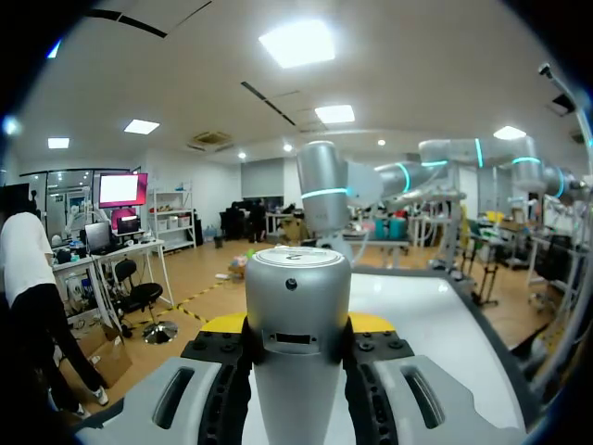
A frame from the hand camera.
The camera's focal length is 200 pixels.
So is the whiteboard at column 435, row 324 further from the camera than 0.5 ft, would you say?
1) Yes
2) No
1) Yes
Is the surface at column 176, row 355 nearer to the camera than the surface at column 198, row 119, or the other way round?
1) the surface at column 198, row 119
2) the surface at column 176, row 355
2) the surface at column 176, row 355
How far away does the surface at column 283, row 112 sit from the point where this was shot?
1) 9.6 ft
2) 5.4 ft
1) 9.6 ft
Which of the two, the surface at column 350, row 127 or the surface at column 376, row 92, is further from the camera?
1) the surface at column 350, row 127
2) the surface at column 376, row 92
1) the surface at column 350, row 127
Where along the depth axis is the surface at column 158, row 113, counting from the camera?
1) 3.7 ft
2) 6.9 ft
2) 6.9 ft
How far does the camera sit from the surface at column 270, row 238?
1) 16.4 ft
2) 7.5 ft
1) 16.4 ft
Calculate the distance from the whiteboard at column 435, row 324 to the surface at column 176, row 355.
1) 3.2 ft
2) 5.3 ft
2) 5.3 ft
Now find how far the surface at column 158, row 113 is from the surface at column 376, row 92.
1) 10.9 ft
2) 29.0 ft
3) 17.8 ft
4) 6.7 ft
1) 10.9 ft
